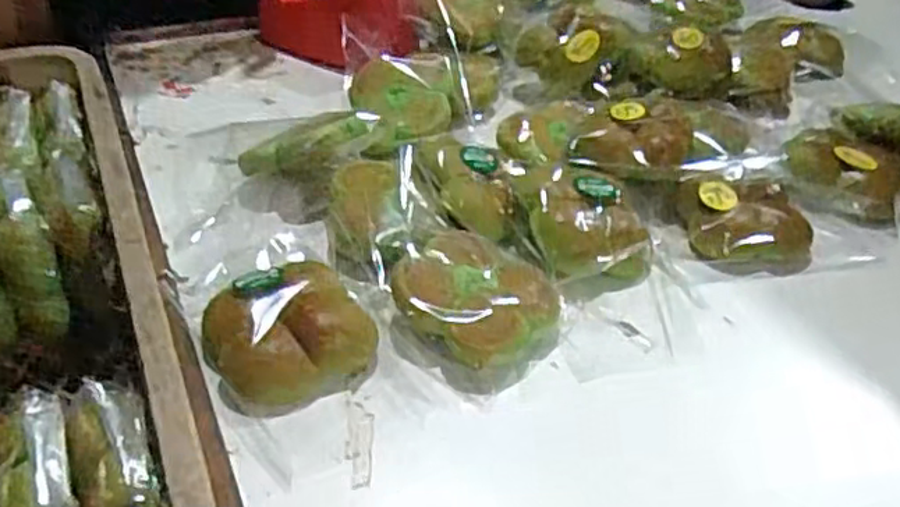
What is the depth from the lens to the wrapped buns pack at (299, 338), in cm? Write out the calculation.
Opposite edges: (208, 366), (360, 304)
Real span parallel to the image plane ≈ 11.8 cm
Apparent span = √((360 - 208)² + (366 - 304)²) = 164 px
Focal length ≈ 830 px
Distance = focal length × real span / apparent span = 830 × 11.8 / 164 = 59.7 cm
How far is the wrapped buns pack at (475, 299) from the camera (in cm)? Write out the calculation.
Opposite edges: (399, 259), (548, 340)
Real span parallel to the image plane ≈ 12.9 cm
Apparent span = √((548 - 399)² + (340 - 259)²) = 170 px
Distance = focal length × real span / apparent span = 830 × 12.9 / 170 = 63.0 cm
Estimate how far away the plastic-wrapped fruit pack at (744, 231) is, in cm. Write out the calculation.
Opposite edges: (681, 224), (810, 224)
Real span parallel to the image plane ≈ 11.3 cm
Apparent span = 810 - 681 = 129 px
Distance = focal length × real span / apparent span = 830 × 11.3 / 129 = 72.7 cm
